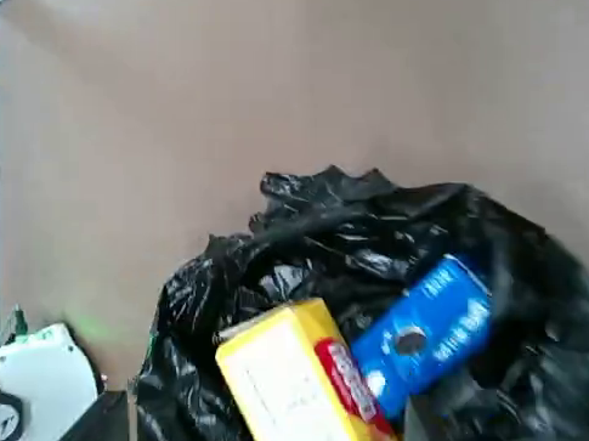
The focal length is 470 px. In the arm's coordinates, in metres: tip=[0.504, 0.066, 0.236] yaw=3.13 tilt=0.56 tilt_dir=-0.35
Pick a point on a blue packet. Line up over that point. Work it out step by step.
Blue packet: pixel (426, 331)
Spot straight below the gripper: (424, 334)
Offset right in the image ~ 0.001 m
Offset up in the image ~ 0.003 m
Image right, in the arm's axes = (cos(yaw), sin(yaw)) = (cos(3.13), sin(3.13)) = (-1.000, 0.012)
Image up, in the arm's axes = (-sin(yaw), cos(yaw)) = (-0.012, -1.000)
Move = offset right * image right + offset up * image up = 0.001 * (-1.000, 0.012) + 0.003 * (-0.012, -1.000) = (-0.001, -0.003) m
New position = tip + move = (0.504, 0.066) + (-0.001, -0.003) = (0.503, 0.063) m
Distance to move = sqrt((-0.001)**2 + (-0.003)**2) = 0.003 m
Lined up before the move (within 0.02 m)? 0.003 < 0.02, so yes
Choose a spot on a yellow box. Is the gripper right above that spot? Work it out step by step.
Yellow box: pixel (310, 420)
Spot straight below the gripper: (424, 334)
Offset right in the image ~ -0.072 m
Offset up in the image ~ -0.060 m
Image right, in the arm's axes = (cos(yaw), sin(yaw)) = (cos(3.13), sin(3.13)) = (-1.000, 0.012)
Image up, in the arm's axes = (-sin(yaw), cos(yaw)) = (-0.012, -1.000)
Move = offset right * image right + offset up * image up = -0.072 * (-1.000, 0.012) + (-0.060) * (-0.012, -1.000) = (0.073, 0.059) m
New position = tip + move = (0.504, 0.066) + (0.073, 0.059) = (0.577, 0.125) m
Distance to move = sqrt(0.073**2 + 0.059**2) = 0.094 m
Lined up (within 0.02 m)? 0.094 >= 0.02, so no
